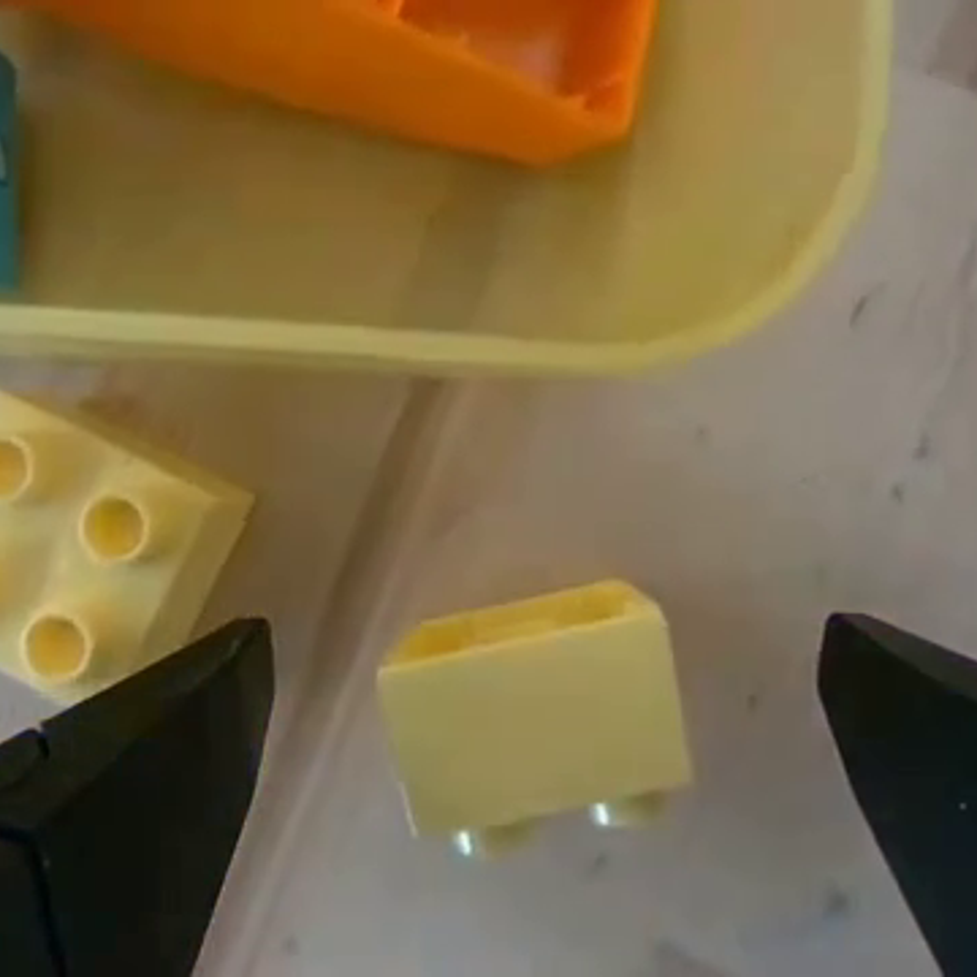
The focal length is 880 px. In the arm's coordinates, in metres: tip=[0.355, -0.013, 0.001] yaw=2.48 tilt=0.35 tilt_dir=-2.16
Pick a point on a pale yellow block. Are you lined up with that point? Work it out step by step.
Pale yellow block: pixel (535, 712)
Where the gripper would land: (552, 649)
Error right in the image ≈ -0.003 m
Error up in the image ≈ -0.004 m
Image right, in the arm's axes = (cos(yaw), sin(yaw)) = (cos(2.48), sin(2.48)) = (-0.789, 0.614)
Image up, in the arm's axes = (-sin(yaw), cos(yaw)) = (-0.614, -0.789)
Move = error right × image right + error up × image up = -0.003 × (-0.789, 0.614) + (-0.004) × (-0.614, -0.789) = (0.005, 0.001) m
Goal = tip + move = (0.355, -0.013) + (0.005, 0.001) = (0.360, -0.012) m
Length of the move = √(0.005² + 0.001²) = 0.005 m
Lined up (within 0.02 m)? 0.005 < 0.02, so yes
